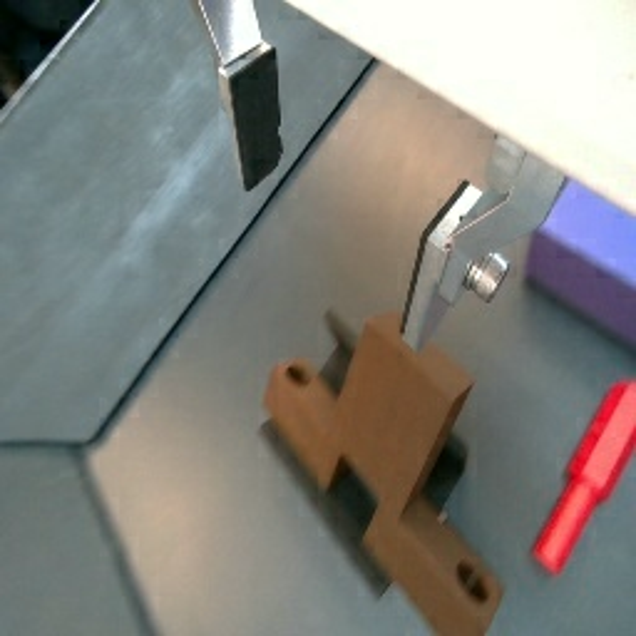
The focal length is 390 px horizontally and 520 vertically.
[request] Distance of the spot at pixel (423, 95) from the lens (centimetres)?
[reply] 39.3 centimetres
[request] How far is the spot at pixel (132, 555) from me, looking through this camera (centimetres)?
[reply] 33.0 centimetres
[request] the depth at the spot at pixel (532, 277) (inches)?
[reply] 11.6 inches
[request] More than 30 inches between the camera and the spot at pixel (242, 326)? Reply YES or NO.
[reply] NO
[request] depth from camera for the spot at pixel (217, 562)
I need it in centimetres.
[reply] 30.6 centimetres
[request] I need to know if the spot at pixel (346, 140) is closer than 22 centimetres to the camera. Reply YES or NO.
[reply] NO
